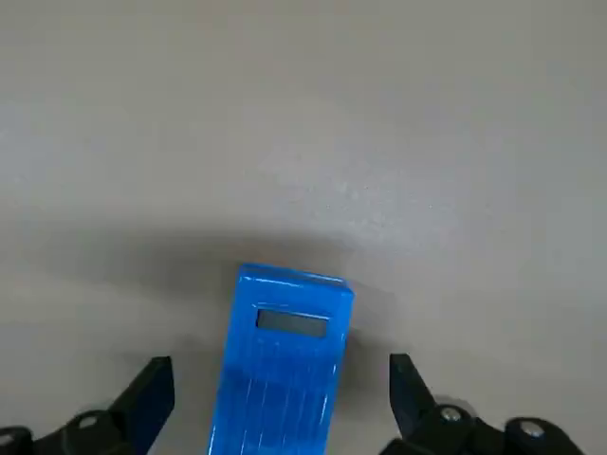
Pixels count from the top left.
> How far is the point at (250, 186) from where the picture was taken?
Approximately 193 mm
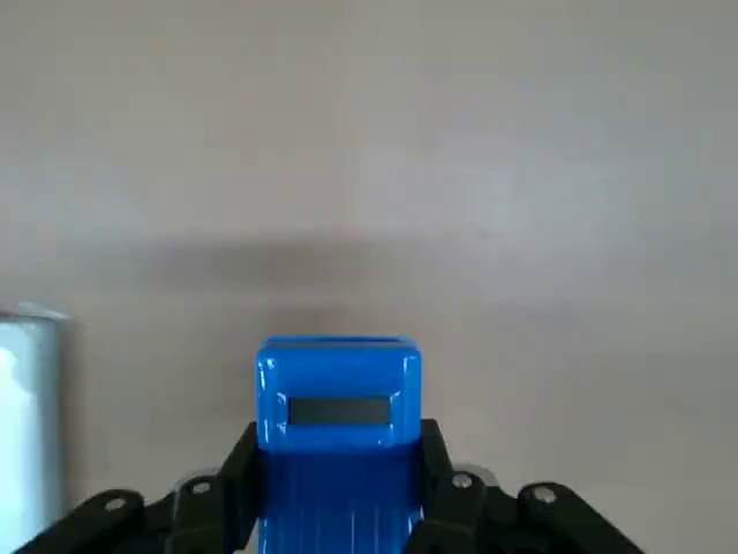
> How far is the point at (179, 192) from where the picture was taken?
Approximately 287 mm
